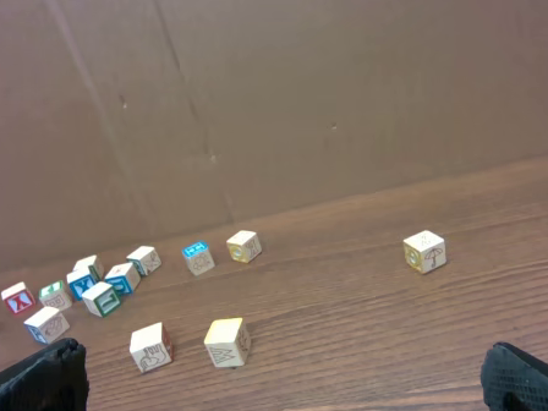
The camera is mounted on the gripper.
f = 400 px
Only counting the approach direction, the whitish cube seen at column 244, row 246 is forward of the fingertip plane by 37.5 centimetres.
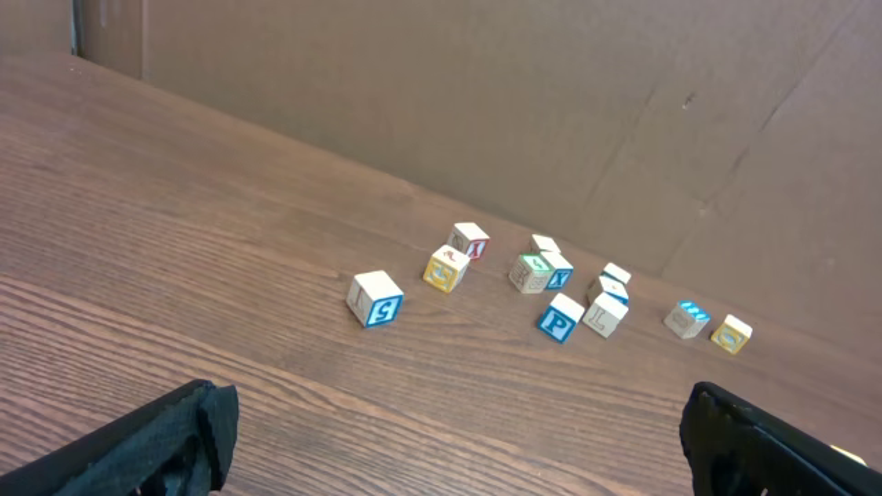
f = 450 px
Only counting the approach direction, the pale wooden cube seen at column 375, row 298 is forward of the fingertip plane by 21.9 centimetres.
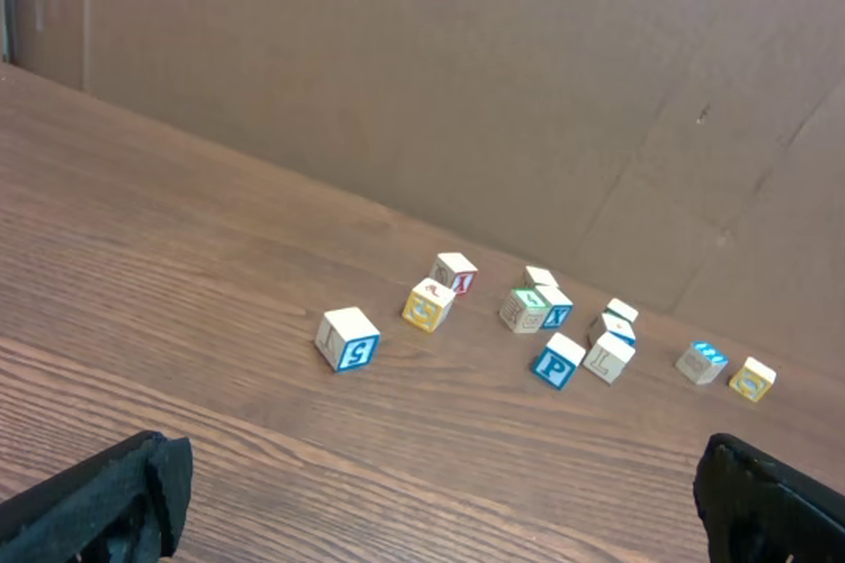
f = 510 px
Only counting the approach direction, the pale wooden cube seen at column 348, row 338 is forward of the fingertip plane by 21.9 centimetres.
